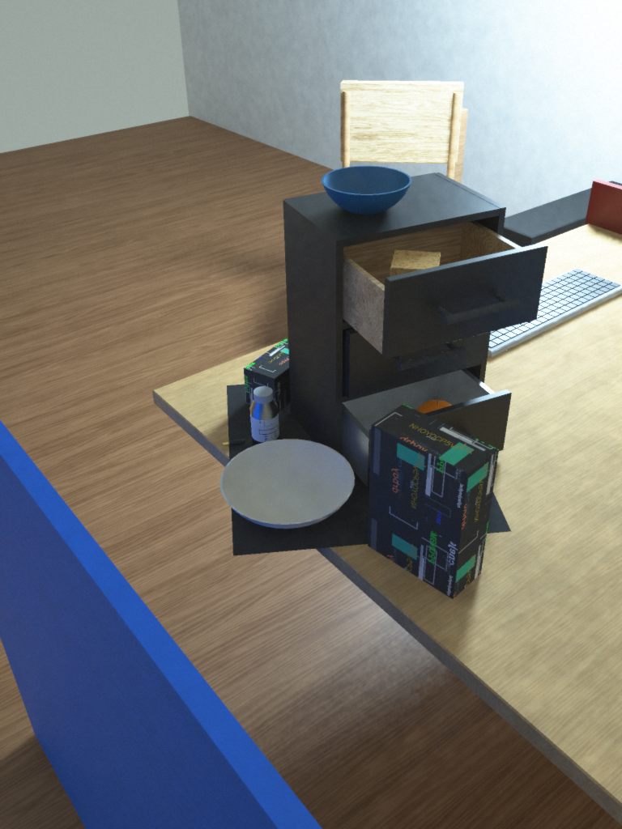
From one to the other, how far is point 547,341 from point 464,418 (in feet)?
1.538

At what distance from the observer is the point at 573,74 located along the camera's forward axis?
127.17 inches

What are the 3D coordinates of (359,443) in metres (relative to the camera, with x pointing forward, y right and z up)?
(1.163, 0.071, -0.042)

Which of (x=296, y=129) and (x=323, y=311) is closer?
(x=323, y=311)

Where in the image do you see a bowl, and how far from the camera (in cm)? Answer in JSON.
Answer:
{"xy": [366, 184], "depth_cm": 114.9}

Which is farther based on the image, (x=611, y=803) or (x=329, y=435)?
(x=329, y=435)

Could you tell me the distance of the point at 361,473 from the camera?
3.892 feet

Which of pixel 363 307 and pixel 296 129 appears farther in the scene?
pixel 296 129

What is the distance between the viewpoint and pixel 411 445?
3.088 feet

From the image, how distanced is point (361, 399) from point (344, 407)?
0.112 meters

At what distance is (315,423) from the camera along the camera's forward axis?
1.264 meters

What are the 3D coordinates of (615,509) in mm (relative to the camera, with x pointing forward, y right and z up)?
(1146, 436, -136)

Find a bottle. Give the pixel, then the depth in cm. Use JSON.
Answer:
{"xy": [264, 416], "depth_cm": 124.0}

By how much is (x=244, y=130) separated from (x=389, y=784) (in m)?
4.545

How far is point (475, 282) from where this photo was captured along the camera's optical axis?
1008mm

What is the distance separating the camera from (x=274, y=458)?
4.012 feet

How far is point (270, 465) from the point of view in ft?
3.996

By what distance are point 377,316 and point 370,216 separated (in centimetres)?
17.0

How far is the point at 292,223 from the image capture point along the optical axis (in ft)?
3.734
